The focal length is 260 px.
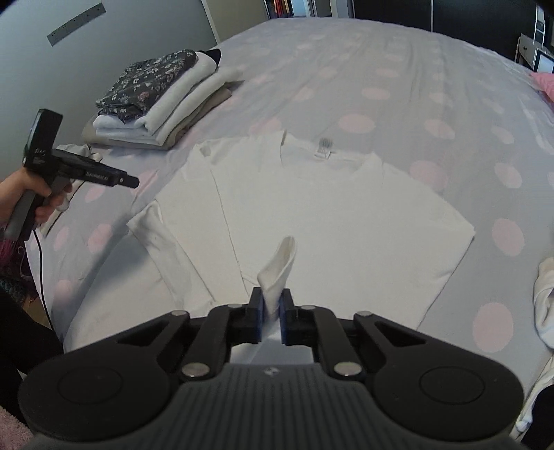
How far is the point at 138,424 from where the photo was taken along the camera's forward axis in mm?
35

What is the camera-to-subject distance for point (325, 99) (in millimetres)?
526

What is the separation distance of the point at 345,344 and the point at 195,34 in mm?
2253

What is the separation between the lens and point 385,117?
0.462 meters

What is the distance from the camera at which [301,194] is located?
0.381 meters

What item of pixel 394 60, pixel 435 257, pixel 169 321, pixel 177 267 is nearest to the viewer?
pixel 169 321

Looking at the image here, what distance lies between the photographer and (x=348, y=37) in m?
0.786

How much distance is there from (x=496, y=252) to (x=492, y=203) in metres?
0.095

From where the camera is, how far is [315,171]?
402 mm

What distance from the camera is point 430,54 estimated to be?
25.41 inches

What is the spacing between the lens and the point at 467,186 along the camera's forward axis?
33.9 cm

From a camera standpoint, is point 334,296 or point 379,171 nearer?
point 334,296

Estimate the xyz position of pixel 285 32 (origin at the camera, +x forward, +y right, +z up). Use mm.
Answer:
(955, 38, 948)

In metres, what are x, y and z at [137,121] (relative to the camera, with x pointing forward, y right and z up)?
(0.450, -0.296, 0.233)

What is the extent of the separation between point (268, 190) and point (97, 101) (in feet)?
1.757

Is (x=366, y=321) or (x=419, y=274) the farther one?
(x=419, y=274)

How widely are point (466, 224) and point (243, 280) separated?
326 mm

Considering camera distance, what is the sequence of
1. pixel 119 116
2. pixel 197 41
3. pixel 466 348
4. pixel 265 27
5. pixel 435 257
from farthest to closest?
1. pixel 197 41
2. pixel 265 27
3. pixel 119 116
4. pixel 435 257
5. pixel 466 348

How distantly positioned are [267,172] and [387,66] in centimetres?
55.3

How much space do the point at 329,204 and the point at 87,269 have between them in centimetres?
45.1

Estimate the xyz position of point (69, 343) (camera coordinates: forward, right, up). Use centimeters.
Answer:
(31.4, -37.2, -20.0)

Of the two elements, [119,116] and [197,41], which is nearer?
[119,116]

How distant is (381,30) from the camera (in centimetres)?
83.3
